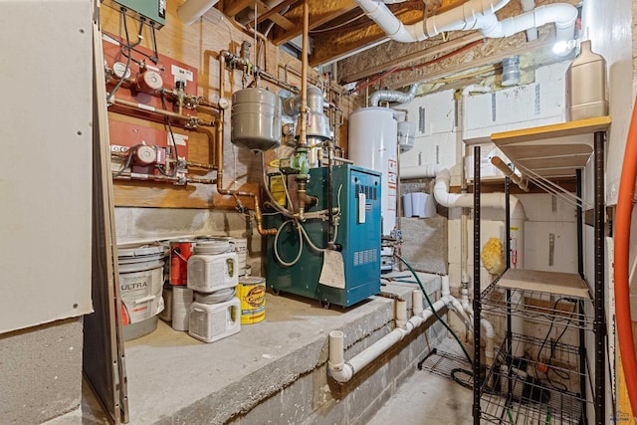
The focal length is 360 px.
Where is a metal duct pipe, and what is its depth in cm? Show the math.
Location: (393, 96)
Edge pixels: (369, 100), (417, 90)
Size in the image = sqrt((417 - 369)^2 + (100 - 90)^2) = 49 px
Real size: about 39.6 cm
Depth = focal length * real size / size in the image = 360 * 39.6 / 49 = 290.9 cm
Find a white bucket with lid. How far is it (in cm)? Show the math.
Location: (140, 289)
Edge pixels: (137, 337), (142, 246)
Size in the image = sqrt((142 - 137)^2 + (337 - 246)^2) = 91 px
Real size: about 37.2 cm
Depth = focal length * real size / size in the image = 360 * 37.2 / 91 = 147.2 cm
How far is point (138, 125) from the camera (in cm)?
174.4
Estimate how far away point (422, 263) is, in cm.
284.5
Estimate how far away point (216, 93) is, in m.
2.057
